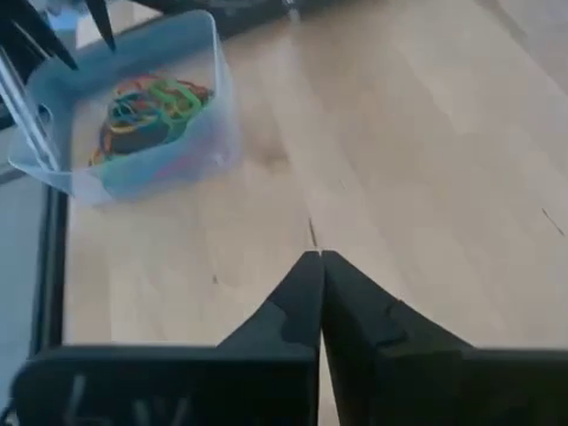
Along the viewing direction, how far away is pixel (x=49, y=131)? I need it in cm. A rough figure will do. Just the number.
39

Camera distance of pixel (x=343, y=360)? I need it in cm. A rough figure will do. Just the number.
8

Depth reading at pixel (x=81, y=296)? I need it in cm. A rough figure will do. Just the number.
34

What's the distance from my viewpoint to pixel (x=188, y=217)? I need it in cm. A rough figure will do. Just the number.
35

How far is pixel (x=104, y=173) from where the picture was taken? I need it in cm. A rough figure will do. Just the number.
36

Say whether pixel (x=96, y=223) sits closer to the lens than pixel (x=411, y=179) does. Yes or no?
No.

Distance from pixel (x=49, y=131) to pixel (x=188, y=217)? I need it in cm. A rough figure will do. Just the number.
18

